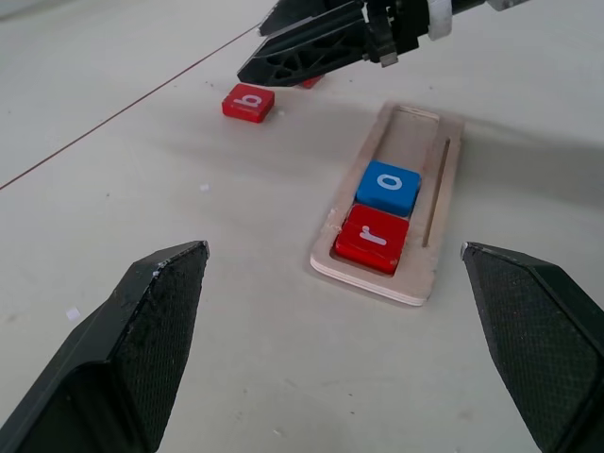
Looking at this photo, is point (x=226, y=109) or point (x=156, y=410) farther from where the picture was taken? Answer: point (x=226, y=109)
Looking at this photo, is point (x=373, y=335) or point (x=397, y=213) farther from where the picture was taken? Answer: point (x=397, y=213)
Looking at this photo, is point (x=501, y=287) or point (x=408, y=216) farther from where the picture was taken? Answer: point (x=408, y=216)
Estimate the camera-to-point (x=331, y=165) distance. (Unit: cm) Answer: approximately 23.8 centimetres
